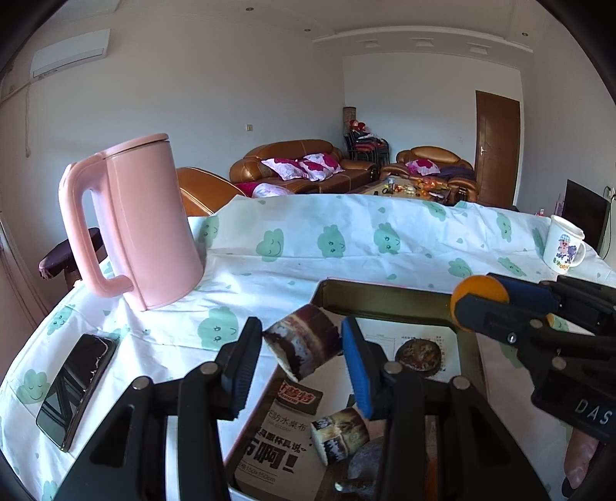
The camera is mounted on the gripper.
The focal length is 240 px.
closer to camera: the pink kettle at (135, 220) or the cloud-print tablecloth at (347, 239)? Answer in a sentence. From the camera's viewpoint, the closer of the pink kettle at (135, 220) and the cloud-print tablecloth at (347, 239) is the pink kettle.
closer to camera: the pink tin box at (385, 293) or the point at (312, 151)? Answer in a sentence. From the camera's viewpoint, the closer of the pink tin box at (385, 293) and the point at (312, 151) is the pink tin box at (385, 293).
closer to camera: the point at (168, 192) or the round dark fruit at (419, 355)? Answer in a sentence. From the camera's viewpoint, the closer of the point at (168, 192) and the round dark fruit at (419, 355) is the round dark fruit at (419, 355).
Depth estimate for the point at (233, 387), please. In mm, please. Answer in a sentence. From where the picture was taken, the point at (233, 387) is about 70 millimeters away.
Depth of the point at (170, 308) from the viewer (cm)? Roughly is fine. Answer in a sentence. The distance from the camera to the point at (170, 308) is 26 centimeters.
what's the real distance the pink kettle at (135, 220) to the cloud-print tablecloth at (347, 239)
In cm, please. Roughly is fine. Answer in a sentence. The real-world distance between the pink kettle at (135, 220) and the cloud-print tablecloth at (347, 239) is approximately 31 centimeters.
